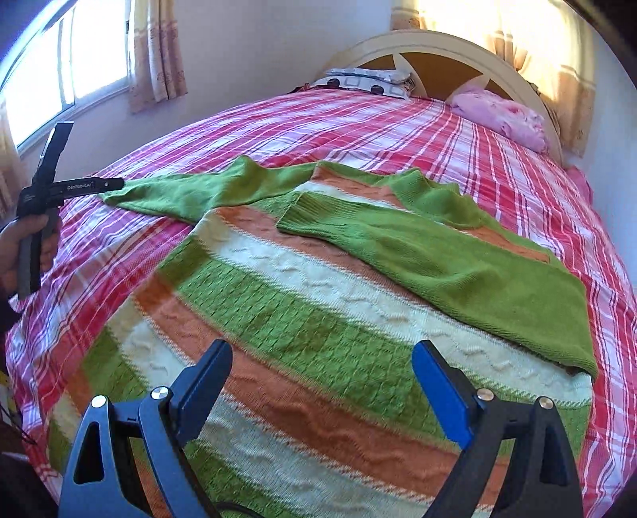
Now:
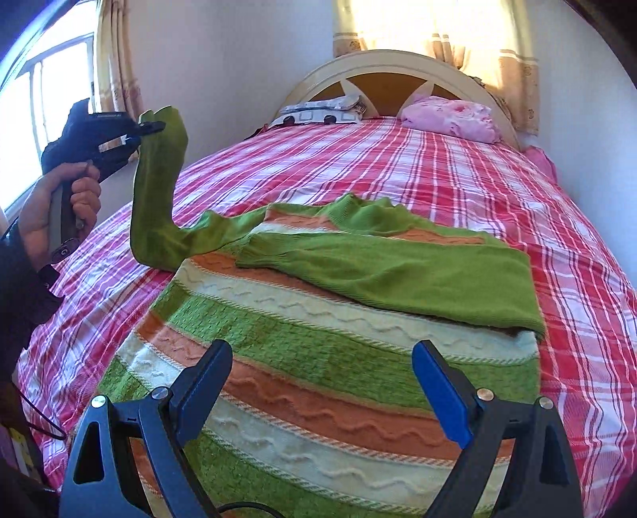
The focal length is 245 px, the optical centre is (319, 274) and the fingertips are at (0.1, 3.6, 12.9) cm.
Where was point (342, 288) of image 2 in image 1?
[421, 287]
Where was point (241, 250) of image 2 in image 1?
[285, 209]
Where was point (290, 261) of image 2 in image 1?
[353, 237]
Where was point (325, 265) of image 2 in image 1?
[398, 251]
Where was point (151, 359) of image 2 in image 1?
[151, 342]
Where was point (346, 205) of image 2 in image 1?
[415, 182]
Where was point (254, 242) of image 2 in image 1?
[303, 203]
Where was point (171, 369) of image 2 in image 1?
[178, 364]
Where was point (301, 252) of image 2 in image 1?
[367, 228]
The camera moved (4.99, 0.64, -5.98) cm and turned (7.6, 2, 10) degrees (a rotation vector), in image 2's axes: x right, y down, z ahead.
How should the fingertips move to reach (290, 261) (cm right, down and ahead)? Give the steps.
Match in image 1: (353, 237)
Lens distortion: small
Without the rotation = (353, 237) rotated by (-7.6, -2, -10) degrees = (340, 265)
Shift in x = 340 − 290 = 50 px
Pixels from centre = 340 − 319 = 21 px
Depth = (focal length × move right − pixels from centre × move ahead) ÷ shift = (245 × 4.99 − 21 × (-5.98)) ÷ 50 = (1222.55 − (-125.58)) ÷ 50 = 1348.13 ÷ 50 = 27.0 cm
Right of the camera = (x − centre x) × depth ÷ focal length = (290 − 319) × 27.0 ÷ 245 = -3.2 cm
Down from the camera = (y − centre y) × depth ÷ focal length = (261 − 274) × 27.0 ÷ 245 = -1.4 cm
Offset = (right, down, depth) − fingertips = (-3.2, -1.4, 27.0) − (0.1, 3.6, 12.9) = (-3.3, -5.0, 14.1) cm
Between the fingers? no
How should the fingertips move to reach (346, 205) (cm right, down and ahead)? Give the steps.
Match in image 1: (415, 182)
Lens distortion: too large to triangulate
Depth by eye ≈ 34.5 cm
Right of the camera ≈ 3.9 cm
Down from the camera ≈ -9.9 cm
Offset = (right, down, depth) − fingertips = (3.9, -9.9, 34.5) − (0.1, 3.6, 12.9) = (3.8, -13.5, 21.6) cm
Between the fingers? no
